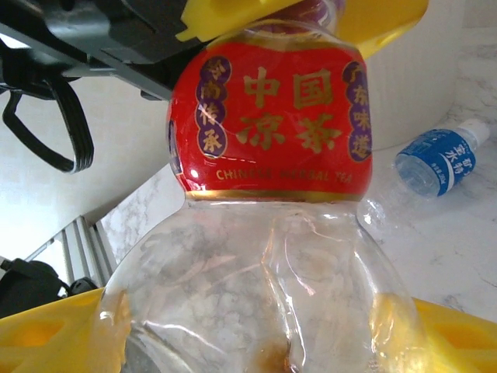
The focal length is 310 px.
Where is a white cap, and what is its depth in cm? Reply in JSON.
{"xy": [477, 127], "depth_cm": 32.1}
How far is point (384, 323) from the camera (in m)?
0.084
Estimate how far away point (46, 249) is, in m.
0.647
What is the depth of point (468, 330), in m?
0.070
